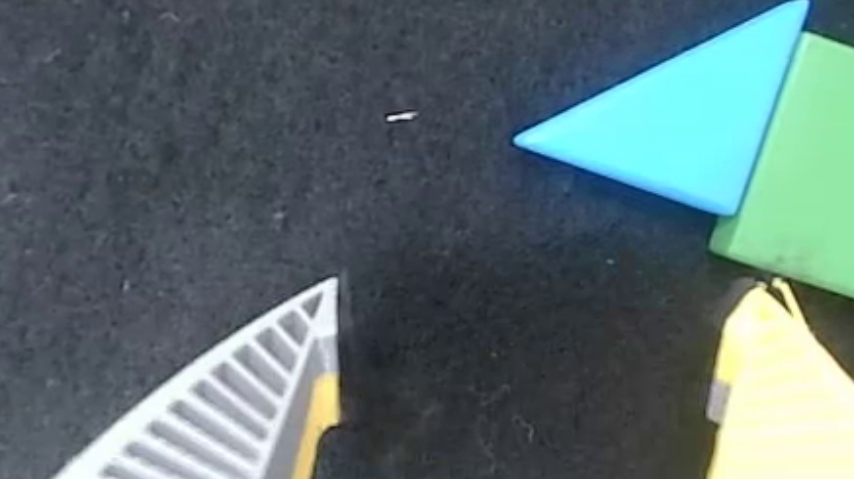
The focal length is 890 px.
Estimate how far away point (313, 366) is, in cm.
11.2
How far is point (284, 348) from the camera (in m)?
0.112
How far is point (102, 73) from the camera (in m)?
0.132
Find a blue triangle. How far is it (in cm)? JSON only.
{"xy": [679, 130], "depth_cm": 12.8}
